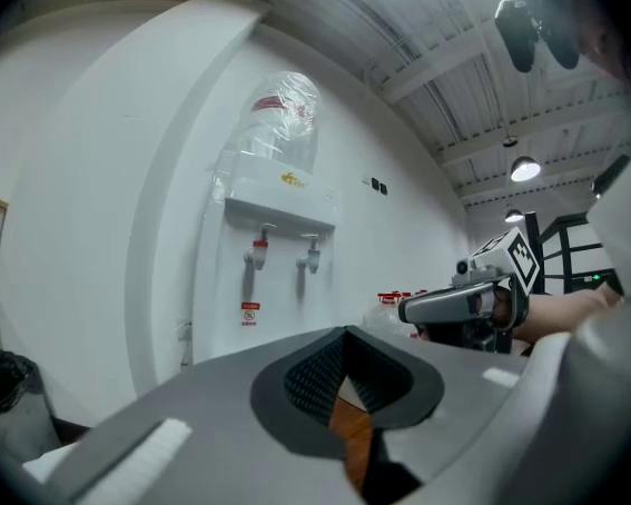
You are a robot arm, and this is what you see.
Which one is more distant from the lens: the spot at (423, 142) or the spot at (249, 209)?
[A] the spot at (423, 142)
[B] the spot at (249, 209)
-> A
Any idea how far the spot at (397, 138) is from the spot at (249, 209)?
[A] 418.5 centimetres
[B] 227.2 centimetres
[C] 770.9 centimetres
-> B
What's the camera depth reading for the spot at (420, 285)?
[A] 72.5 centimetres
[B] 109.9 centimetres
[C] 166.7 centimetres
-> C
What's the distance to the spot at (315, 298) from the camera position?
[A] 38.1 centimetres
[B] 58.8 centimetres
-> A
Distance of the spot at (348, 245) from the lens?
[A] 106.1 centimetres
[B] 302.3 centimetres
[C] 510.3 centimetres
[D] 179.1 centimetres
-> A
